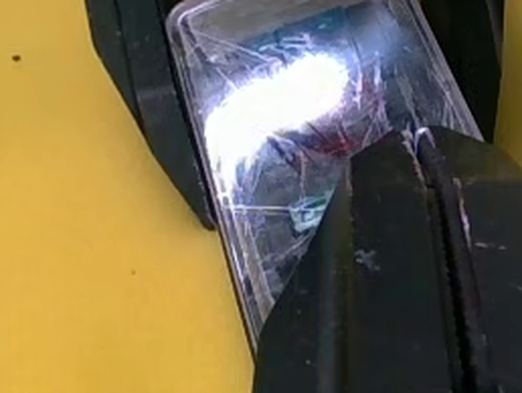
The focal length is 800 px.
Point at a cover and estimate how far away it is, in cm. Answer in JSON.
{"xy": [290, 92], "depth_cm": 12.0}
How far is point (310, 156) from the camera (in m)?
0.115
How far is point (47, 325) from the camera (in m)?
0.136
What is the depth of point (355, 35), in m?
0.121
